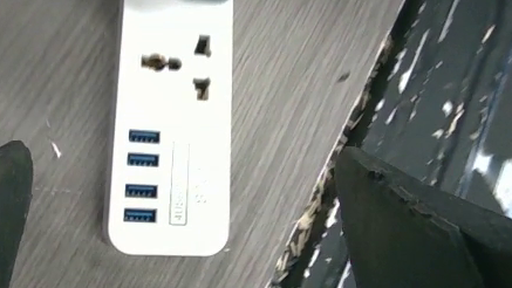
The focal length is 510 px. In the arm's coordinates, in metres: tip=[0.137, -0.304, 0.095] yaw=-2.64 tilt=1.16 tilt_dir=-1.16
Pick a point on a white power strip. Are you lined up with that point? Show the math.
White power strip: at (171, 138)
Where the gripper would land if it went straight down: (154, 177)
Gap right in the image: about 0.007 m
Gap up in the image: about 0.015 m
Image right, in the arm's axes = (cos(yaw), sin(yaw)) = (cos(-2.64), sin(-2.64)) = (-0.877, -0.481)
Image up, in the arm's axes = (-sin(yaw), cos(yaw)) = (0.481, -0.877)
Move = gap right * image right + gap up * image up = 0.007 * (-0.877, -0.481) + 0.015 * (0.481, -0.877) = (0.001, -0.017) m
Target = tip + move = (0.137, -0.304) + (0.001, -0.017) = (0.138, -0.321) m
Length of the move = sqrt(0.001^2 + (-0.017)^2) = 0.017 m
Lined up (within 0.02 m)? 0.017 < 0.02, so yes
